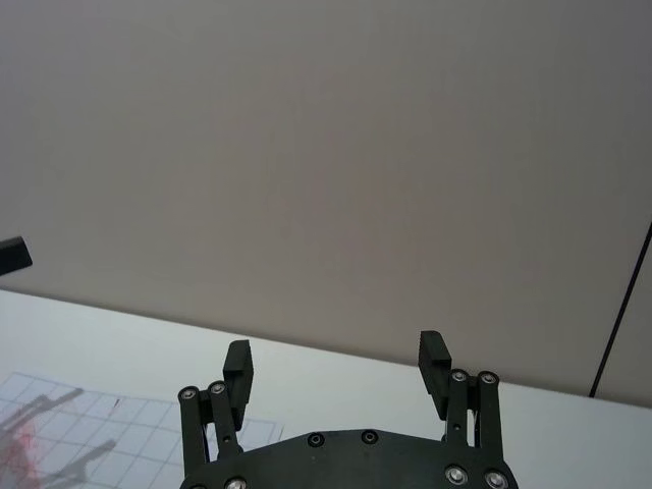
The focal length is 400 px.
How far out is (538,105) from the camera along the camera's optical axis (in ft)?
1.00

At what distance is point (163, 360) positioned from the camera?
0.44 meters

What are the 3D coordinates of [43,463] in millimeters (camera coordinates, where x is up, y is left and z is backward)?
(-185, 238, -338)

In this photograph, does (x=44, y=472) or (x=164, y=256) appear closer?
(x=44, y=472)

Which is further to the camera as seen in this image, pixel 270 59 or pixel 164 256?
pixel 164 256

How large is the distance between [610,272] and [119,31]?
0.49 meters

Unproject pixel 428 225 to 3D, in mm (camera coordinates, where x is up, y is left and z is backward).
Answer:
(18, -97, -373)

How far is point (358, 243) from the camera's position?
0.40m

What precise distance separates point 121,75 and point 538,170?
1.271 feet

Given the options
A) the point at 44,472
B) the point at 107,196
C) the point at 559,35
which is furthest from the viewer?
the point at 107,196

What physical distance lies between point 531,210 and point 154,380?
40.1 centimetres

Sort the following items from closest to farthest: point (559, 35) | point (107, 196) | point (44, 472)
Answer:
point (559, 35) → point (44, 472) → point (107, 196)

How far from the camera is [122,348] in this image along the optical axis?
0.45 meters

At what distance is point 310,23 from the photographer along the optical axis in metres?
0.32

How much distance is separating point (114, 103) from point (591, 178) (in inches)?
17.31

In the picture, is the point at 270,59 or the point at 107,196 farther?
the point at 107,196

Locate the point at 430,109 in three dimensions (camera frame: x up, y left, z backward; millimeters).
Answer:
(111, -87, -327)

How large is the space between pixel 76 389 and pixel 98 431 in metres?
0.06

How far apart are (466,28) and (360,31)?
0.08 meters

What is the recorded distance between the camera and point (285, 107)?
35.6cm

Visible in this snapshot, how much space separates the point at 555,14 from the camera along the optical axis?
27.8 centimetres

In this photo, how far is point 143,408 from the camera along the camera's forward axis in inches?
15.24

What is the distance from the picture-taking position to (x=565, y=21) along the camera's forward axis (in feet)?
0.91
